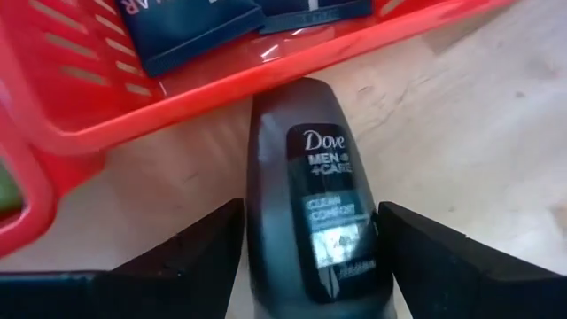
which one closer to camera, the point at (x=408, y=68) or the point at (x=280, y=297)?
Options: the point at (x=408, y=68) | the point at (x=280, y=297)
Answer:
the point at (x=280, y=297)
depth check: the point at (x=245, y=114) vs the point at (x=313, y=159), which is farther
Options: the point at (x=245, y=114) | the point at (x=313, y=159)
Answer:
the point at (x=245, y=114)
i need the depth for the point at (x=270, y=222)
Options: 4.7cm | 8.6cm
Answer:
8.6cm
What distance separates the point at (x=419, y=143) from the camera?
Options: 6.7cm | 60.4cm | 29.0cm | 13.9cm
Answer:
13.9cm
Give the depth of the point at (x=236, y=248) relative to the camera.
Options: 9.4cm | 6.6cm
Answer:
9.4cm
